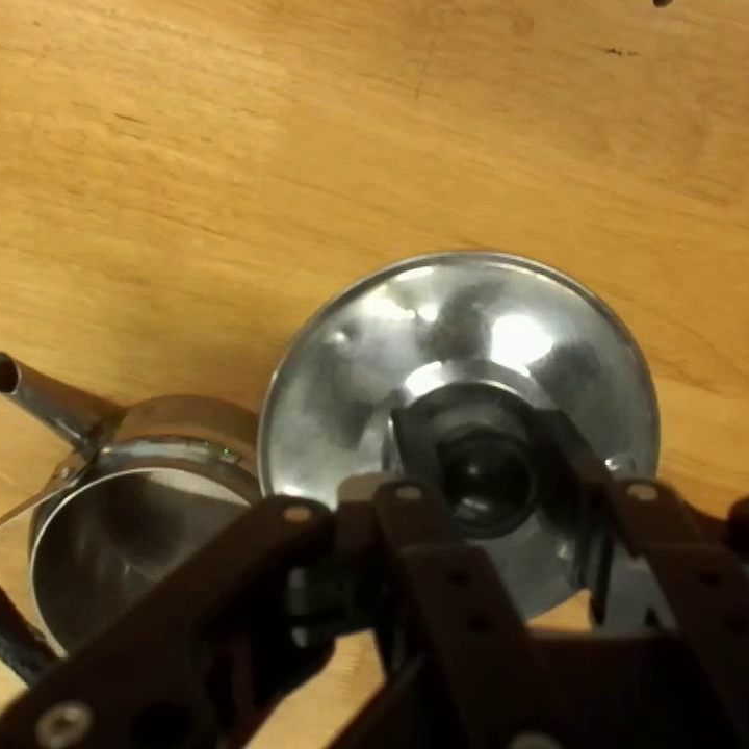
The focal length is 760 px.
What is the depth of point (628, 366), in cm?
17.4
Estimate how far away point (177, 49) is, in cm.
29.7
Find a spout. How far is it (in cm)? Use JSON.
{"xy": [66, 409], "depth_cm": 27.8}
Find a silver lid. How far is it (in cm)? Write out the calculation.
Position in the image: (478, 318)
Edges: (268, 390), (641, 355)
Apparent span = sqrt((641 - 268)^2 + (390 - 355)^2) = 375 px
True span: about 8.6 cm
Distance = focal length * true span / apparent span = 760 * 8.6 / 375 = 17.4 cm
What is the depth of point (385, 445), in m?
0.169
